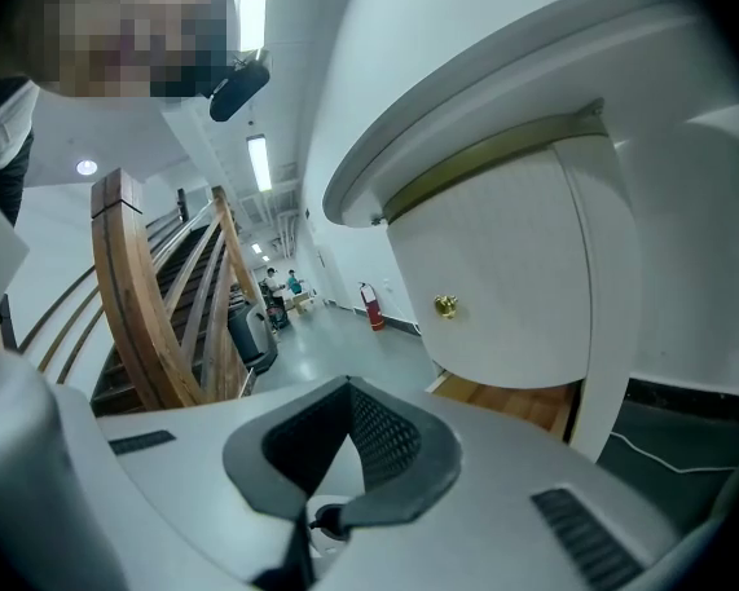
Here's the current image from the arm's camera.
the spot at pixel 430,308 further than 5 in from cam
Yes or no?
Yes.
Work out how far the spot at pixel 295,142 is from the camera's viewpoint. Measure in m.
Approx. 2.051 m.
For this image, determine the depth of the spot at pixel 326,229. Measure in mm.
Approx. 2414 mm.
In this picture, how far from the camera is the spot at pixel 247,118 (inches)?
Approx. 52.6 in.
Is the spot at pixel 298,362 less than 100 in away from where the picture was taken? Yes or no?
Yes.
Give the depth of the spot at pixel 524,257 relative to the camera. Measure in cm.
Approx. 13.9 cm.
